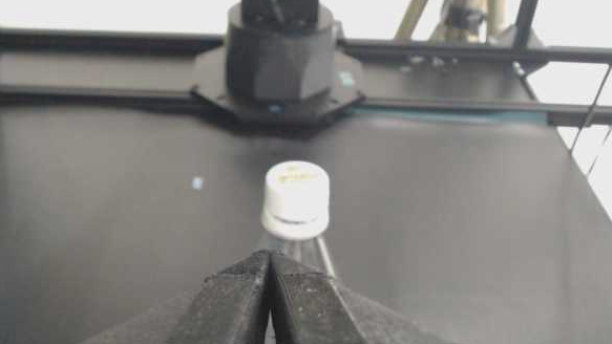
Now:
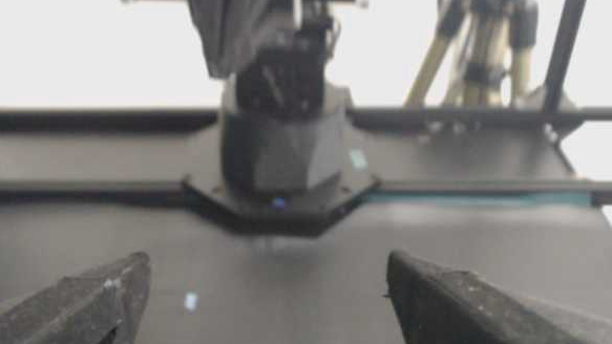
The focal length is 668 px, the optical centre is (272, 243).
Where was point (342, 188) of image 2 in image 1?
[331, 99]
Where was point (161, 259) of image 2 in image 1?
[172, 151]
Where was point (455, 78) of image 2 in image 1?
[437, 20]
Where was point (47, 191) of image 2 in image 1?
[71, 96]
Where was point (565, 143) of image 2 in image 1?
[531, 77]
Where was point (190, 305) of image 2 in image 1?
[197, 187]
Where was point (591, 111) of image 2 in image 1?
[557, 49]
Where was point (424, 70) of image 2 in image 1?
[410, 12]
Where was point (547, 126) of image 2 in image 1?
[515, 63]
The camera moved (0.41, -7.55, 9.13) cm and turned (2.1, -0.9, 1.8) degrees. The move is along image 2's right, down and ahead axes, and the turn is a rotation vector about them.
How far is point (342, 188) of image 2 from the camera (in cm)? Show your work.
Same point in image 1: (331, 99)
Lens distortion: small
Corrected for the turn = (331, 99) rotated by (-2.1, 0.9, -1.8) degrees = (337, 122)
Disparity in y = 122 - 188 = -66 px
Pixels from centre = 122 - 243 = -121 px
Depth = (focal length × move down - pixels from centre × move ahead) / disparity = (668 × (-7.55) - (-121) × 9.13) / (-66) = (-5043.4 - (-1104.73)) / (-66) = -3938.67 / (-66) = 59.7 cm
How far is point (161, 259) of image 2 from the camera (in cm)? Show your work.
Same point in image 1: (172, 151)
Lens distortion: small
Corrected for the turn = (172, 151) rotated by (-2.1, 0.9, -1.8) degrees = (181, 179)
Disparity in y = 179 - 259 = -80 px
Pixels from centre = 179 - 243 = -64 px
Depth = (focal length × move down - pixels from centre × move ahead) / disparity = (668 × (-7.55) - (-64) × 9.13) / (-80) = (-5043.4 - (-584.32)) / (-80) = -4459.08 / (-80) = 55.7 cm
